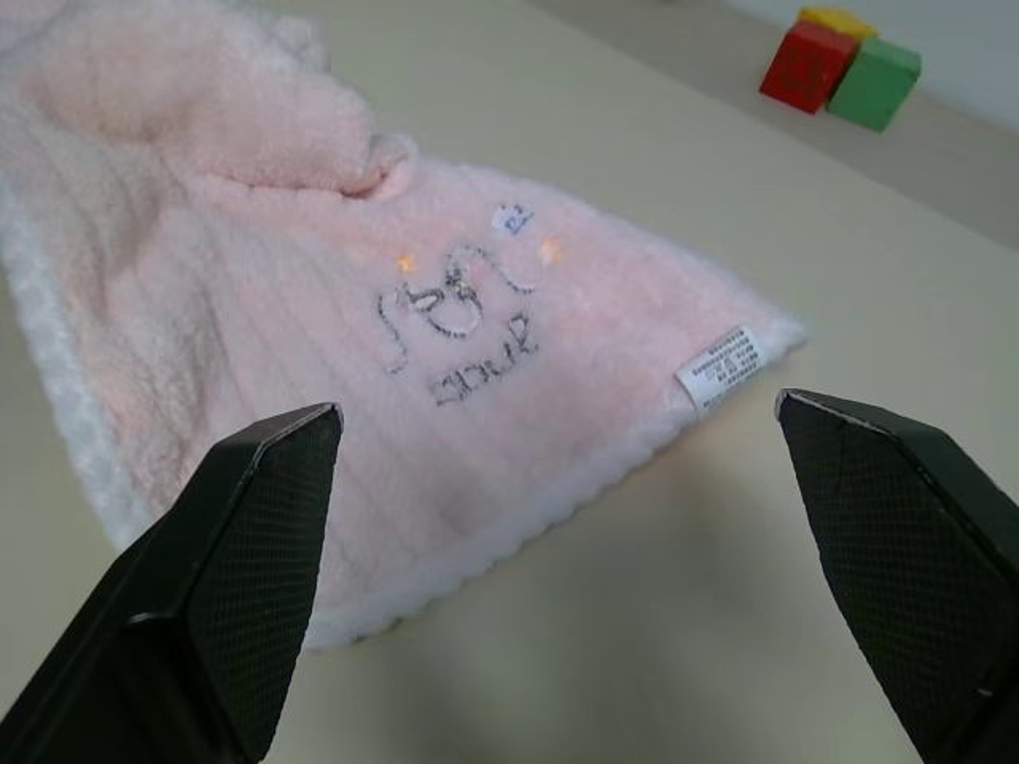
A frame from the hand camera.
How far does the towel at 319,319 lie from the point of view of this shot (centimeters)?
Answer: 18.6
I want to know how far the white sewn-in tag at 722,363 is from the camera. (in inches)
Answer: 7.5
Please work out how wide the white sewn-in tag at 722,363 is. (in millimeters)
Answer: 14
